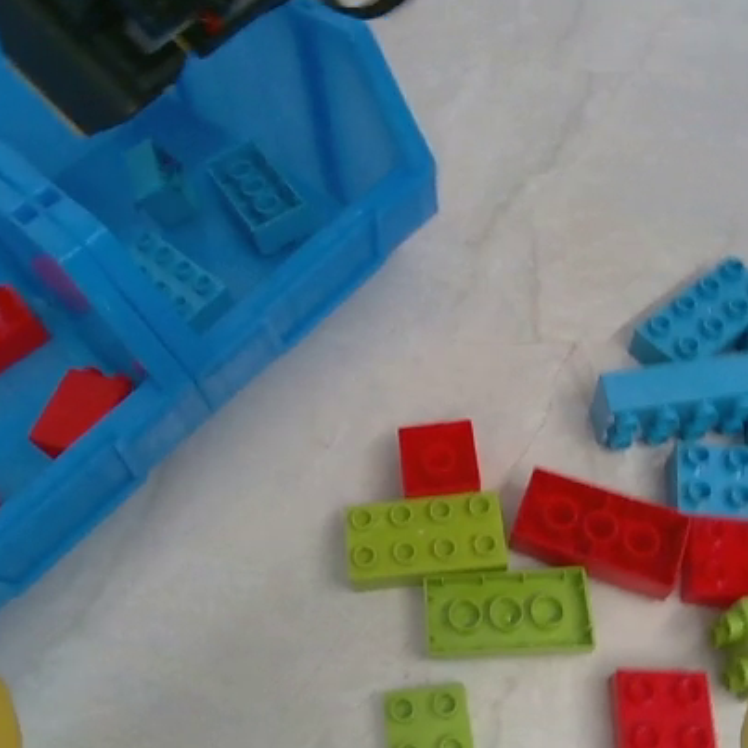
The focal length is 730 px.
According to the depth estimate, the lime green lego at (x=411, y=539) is 30 cm from the camera.
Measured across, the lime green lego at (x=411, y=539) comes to 3 cm.
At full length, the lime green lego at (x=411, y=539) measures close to 6 cm.
